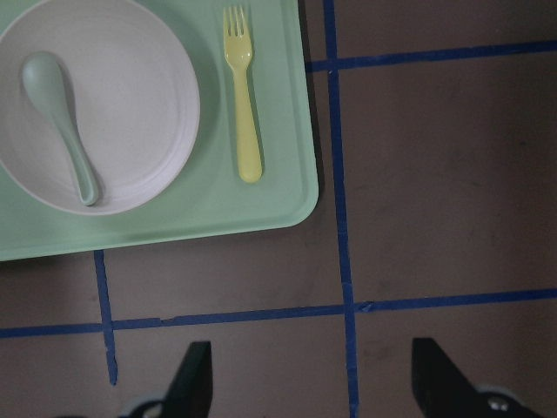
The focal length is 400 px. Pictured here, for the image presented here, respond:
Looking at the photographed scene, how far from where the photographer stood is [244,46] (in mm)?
374

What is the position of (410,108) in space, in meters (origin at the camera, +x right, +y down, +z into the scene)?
(0.124, -0.097, 0.382)

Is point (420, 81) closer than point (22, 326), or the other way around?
point (420, 81)

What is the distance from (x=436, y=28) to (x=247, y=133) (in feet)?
0.657

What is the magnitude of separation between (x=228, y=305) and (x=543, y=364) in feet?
1.069

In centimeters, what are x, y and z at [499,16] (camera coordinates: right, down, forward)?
(20.3, -18.0, 37.1)

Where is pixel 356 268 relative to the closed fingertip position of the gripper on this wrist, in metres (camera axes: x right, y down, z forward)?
(0.064, 0.000, 0.240)

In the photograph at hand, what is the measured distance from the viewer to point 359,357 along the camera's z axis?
16.19 inches

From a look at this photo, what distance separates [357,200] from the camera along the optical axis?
15.47 inches

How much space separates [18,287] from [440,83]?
0.462 meters

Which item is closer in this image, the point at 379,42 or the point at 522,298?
the point at 379,42

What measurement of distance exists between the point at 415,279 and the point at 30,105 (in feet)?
1.349

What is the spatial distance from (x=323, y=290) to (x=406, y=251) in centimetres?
9.1

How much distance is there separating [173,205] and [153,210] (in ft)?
0.066

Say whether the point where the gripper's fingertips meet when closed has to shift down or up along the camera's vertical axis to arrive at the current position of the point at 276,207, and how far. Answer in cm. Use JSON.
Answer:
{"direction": "up", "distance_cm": 6.0}

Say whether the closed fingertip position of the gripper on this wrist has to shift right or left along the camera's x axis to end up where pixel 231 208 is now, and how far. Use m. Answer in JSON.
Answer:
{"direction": "left", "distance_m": 0.059}

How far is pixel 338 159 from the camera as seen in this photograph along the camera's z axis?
1.276 feet

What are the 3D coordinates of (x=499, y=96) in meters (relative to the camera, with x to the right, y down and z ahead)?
(0.207, -0.107, 0.379)

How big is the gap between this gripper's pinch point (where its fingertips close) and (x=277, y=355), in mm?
269

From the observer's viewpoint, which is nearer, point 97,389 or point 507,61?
point 507,61

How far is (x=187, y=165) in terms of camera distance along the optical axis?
1.282 ft

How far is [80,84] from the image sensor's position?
0.383 meters

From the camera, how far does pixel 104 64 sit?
380 mm

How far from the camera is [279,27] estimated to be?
37.4 centimetres

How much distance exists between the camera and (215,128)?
15.21 inches
